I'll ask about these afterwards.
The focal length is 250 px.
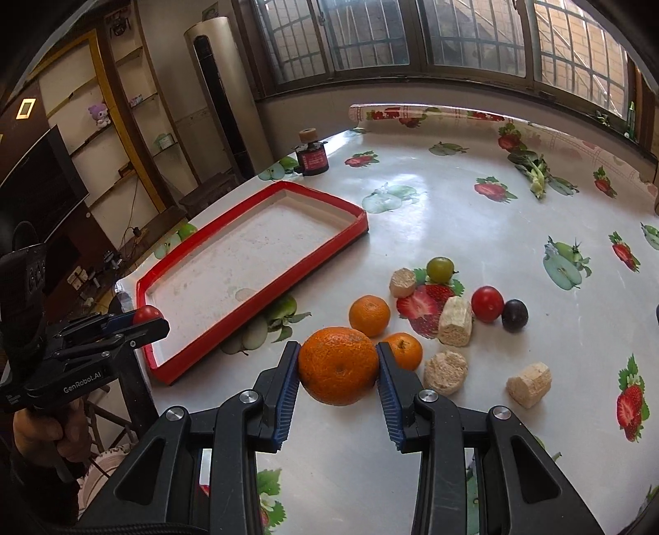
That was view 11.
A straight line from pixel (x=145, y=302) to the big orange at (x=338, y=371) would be 13.6 inches long.
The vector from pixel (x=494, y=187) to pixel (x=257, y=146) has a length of 76.8 inches.
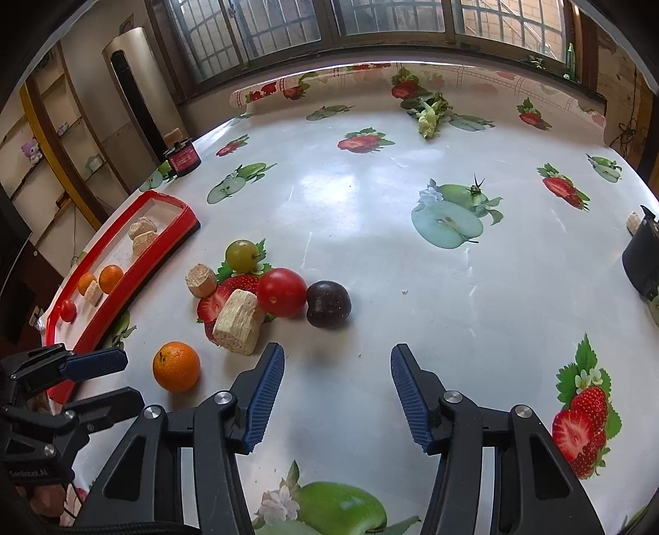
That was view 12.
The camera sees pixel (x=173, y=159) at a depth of 13.9 inches.
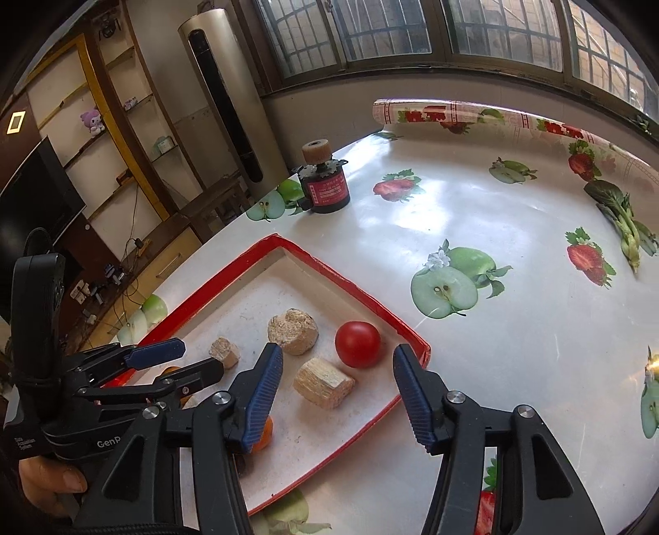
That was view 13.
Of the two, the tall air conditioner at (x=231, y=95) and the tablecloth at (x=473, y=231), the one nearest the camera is the tablecloth.
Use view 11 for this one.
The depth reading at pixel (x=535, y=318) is 7.4 inches.
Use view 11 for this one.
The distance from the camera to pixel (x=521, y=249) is 9.6 inches.
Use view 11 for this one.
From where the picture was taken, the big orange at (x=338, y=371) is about 3.7 inches away.
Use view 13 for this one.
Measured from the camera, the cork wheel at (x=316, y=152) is 10.4 inches away.
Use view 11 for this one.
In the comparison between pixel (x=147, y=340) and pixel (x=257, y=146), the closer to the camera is pixel (x=147, y=340).
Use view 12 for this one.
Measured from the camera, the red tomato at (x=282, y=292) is 5.7 inches away.
